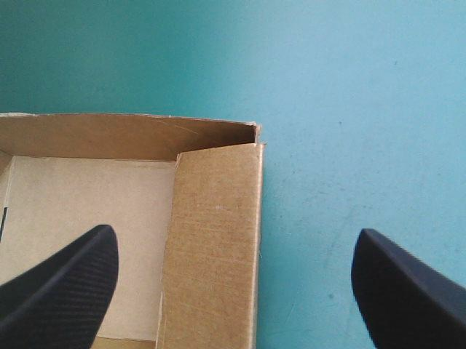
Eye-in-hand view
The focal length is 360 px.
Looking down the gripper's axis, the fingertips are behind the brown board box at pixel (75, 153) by 25.3 centimetres.
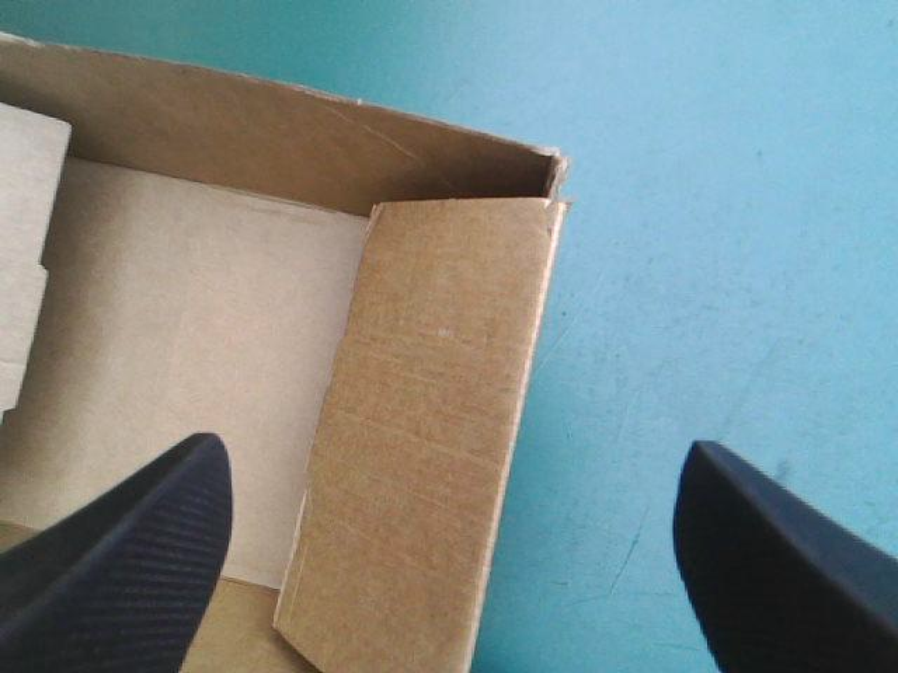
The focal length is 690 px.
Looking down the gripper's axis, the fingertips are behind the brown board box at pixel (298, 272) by 21.4 centimetres.
